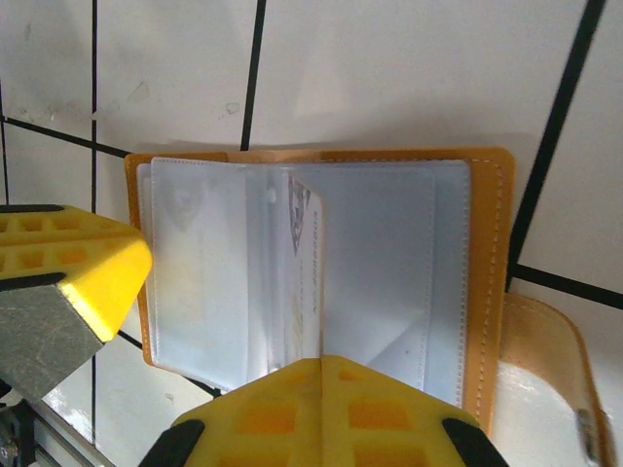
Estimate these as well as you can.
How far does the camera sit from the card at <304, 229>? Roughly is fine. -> 0.13 m
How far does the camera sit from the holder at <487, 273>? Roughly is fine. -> 0.11 m
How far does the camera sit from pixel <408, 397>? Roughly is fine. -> 0.07 m
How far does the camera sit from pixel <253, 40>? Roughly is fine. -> 0.14 m
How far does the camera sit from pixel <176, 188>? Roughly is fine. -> 0.16 m
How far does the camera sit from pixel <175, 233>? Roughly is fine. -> 0.16 m
